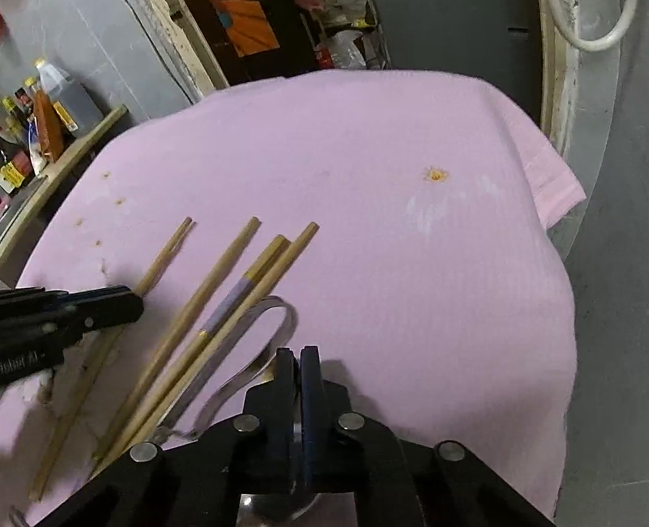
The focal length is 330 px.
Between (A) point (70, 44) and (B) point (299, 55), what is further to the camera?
(B) point (299, 55)

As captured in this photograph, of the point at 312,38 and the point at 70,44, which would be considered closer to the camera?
the point at 70,44

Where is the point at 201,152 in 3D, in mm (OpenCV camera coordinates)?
(-104, -97, 260)

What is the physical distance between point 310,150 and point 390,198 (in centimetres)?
7.7

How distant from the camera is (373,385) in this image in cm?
11.9

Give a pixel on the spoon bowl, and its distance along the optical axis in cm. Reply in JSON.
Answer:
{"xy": [282, 509], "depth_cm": 9.5}

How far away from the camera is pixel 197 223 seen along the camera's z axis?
20.9 cm

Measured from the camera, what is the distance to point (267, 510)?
3.74 inches

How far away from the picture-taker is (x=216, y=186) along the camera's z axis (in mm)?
226

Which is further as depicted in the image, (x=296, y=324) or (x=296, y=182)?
(x=296, y=182)

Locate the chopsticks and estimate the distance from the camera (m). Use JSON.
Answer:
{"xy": [211, 323], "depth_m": 0.156}

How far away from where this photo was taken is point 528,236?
138 millimetres

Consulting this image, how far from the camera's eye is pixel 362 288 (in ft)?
0.483

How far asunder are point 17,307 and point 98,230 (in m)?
0.131

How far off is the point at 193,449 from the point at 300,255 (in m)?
0.116

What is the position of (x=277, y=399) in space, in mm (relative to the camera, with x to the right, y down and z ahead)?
(-13, 40, 89)

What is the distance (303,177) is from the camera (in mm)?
205

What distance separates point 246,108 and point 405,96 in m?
0.144

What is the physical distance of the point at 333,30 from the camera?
1382mm
